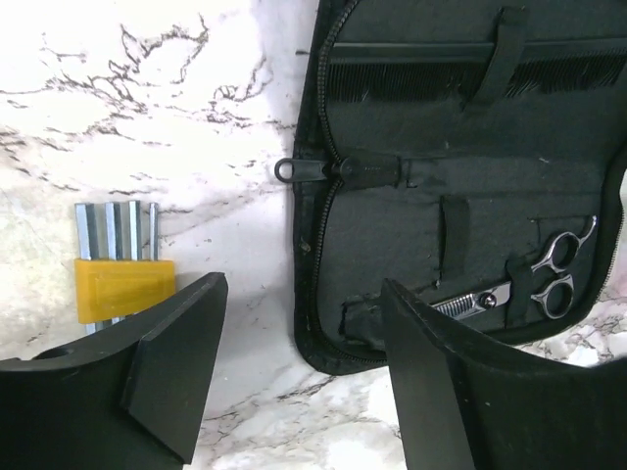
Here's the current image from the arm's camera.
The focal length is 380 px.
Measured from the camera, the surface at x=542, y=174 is 22 cm away.
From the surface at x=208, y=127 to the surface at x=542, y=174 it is 18 cm.
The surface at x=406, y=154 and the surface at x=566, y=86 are 9 cm apart.
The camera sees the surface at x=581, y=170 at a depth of 23 cm.
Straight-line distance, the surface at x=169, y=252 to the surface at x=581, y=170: 24 cm.
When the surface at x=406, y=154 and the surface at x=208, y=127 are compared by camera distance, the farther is the surface at x=406, y=154.
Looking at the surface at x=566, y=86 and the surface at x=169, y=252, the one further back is the surface at x=566, y=86.
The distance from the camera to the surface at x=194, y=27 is 14 cm.
